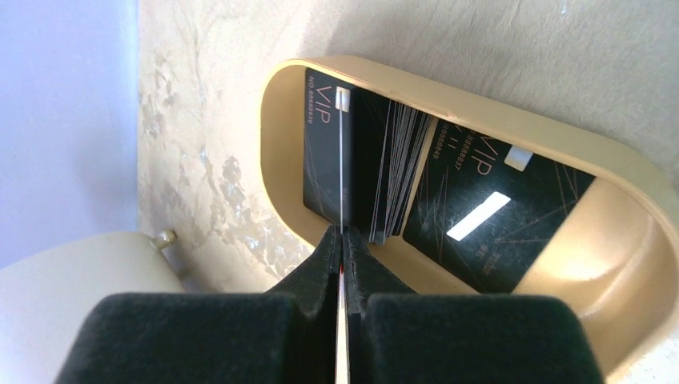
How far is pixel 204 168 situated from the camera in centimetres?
35.9

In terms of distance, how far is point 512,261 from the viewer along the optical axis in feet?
0.529

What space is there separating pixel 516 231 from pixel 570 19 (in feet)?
0.279

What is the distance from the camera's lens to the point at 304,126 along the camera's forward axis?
0.190 metres

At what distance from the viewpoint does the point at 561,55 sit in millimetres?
127

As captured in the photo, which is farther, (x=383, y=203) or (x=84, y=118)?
(x=84, y=118)

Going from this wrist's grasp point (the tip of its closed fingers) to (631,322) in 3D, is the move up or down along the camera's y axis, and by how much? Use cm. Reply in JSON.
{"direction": "down", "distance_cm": 2.8}

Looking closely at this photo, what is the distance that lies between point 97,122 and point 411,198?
1.511ft

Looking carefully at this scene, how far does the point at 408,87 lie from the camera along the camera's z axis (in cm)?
13.7

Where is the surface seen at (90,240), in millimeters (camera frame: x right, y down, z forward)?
(-316, 53, 426)

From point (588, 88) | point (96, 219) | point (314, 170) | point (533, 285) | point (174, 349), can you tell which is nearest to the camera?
point (174, 349)

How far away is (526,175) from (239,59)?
211mm

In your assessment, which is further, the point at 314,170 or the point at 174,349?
the point at 314,170

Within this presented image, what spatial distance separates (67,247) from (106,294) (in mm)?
80

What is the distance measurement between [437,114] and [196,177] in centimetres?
32.7

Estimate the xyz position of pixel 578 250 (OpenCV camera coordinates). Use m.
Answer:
(0.095, 0.021, 0.141)

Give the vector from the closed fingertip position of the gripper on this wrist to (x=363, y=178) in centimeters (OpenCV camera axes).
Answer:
(1.0, -2.5, 2.6)

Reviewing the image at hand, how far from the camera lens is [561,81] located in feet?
0.424

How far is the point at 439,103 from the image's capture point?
0.124 meters

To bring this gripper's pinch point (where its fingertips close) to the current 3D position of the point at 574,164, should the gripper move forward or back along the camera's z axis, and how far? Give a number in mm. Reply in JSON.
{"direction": "back", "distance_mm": 51}

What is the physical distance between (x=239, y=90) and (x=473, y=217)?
20.1 centimetres

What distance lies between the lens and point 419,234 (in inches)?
7.59

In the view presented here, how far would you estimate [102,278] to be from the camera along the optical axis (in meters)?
0.403

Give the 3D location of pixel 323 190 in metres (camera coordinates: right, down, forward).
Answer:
(-0.013, -0.004, 0.201)

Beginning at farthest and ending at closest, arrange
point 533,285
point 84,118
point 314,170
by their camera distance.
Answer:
1. point 84,118
2. point 314,170
3. point 533,285

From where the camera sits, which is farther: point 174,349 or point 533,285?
point 533,285

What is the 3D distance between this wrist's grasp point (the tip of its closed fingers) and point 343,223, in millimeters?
47
